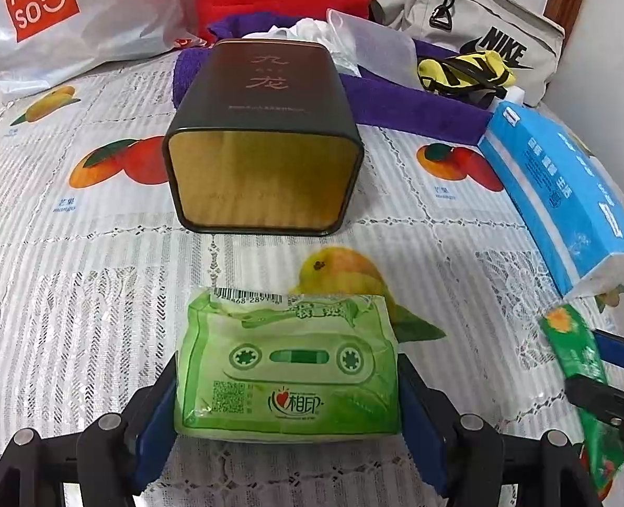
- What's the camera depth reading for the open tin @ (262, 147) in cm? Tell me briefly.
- Looks like 12 centimetres.
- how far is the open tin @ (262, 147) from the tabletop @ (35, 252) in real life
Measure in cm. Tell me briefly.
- Around 14 centimetres.
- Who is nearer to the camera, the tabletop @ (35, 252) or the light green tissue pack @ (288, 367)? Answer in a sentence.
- The light green tissue pack is closest.
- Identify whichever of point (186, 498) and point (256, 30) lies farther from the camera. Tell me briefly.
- Point (256, 30), by depth.
